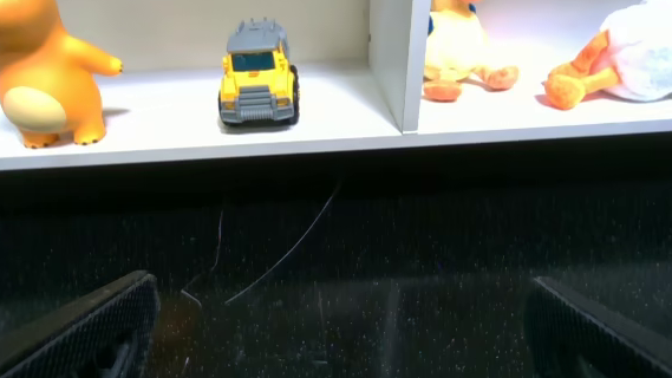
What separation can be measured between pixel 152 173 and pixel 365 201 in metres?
0.245

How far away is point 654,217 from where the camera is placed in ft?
1.198

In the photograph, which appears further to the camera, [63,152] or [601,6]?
[601,6]

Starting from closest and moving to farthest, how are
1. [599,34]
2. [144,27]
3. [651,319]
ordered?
[651,319] < [599,34] < [144,27]

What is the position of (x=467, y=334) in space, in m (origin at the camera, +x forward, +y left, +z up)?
(0.265, -0.088, -0.099)

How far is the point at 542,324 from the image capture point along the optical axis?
9.0 centimetres

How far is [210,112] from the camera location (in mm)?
340

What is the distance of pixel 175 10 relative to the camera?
40.6 centimetres

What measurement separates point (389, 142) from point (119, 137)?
0.219 metres

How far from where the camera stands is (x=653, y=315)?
0.278 metres

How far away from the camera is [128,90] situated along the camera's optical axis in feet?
1.275

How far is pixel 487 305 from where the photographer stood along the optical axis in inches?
11.25

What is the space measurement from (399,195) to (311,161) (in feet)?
0.381

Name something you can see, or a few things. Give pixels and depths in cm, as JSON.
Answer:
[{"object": "yellow toy truck", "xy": [259, 76], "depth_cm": 28.3}, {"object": "white plush duck", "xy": [631, 58], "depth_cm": 31.1}, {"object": "yellow plush duck", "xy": [456, 41], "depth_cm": 35.8}]

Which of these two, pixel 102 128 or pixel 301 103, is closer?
pixel 102 128

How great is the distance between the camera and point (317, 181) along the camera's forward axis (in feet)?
1.377

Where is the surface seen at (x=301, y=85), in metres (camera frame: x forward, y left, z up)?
(0.389, 0.036, 0.106)

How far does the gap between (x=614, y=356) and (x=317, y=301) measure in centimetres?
23.2
